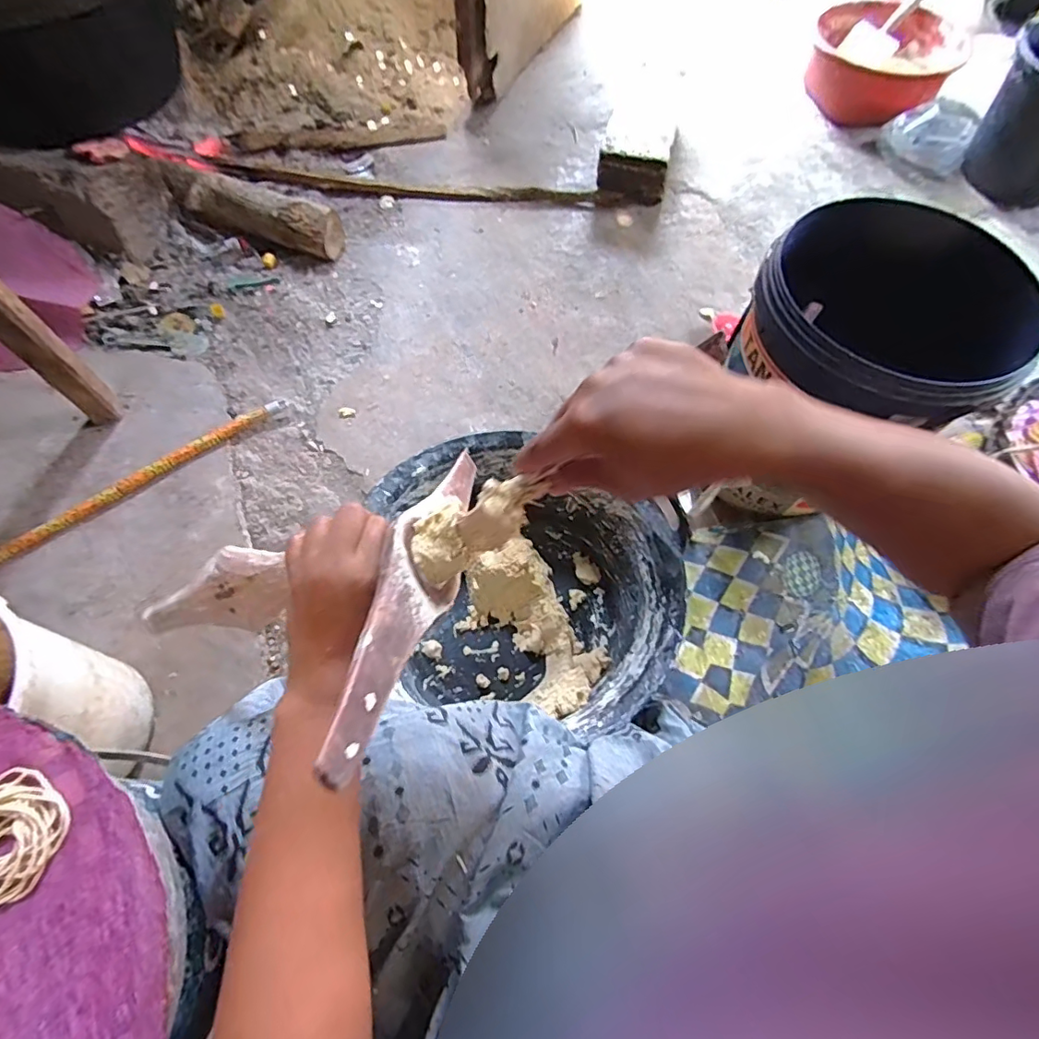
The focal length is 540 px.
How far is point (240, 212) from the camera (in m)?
1.086
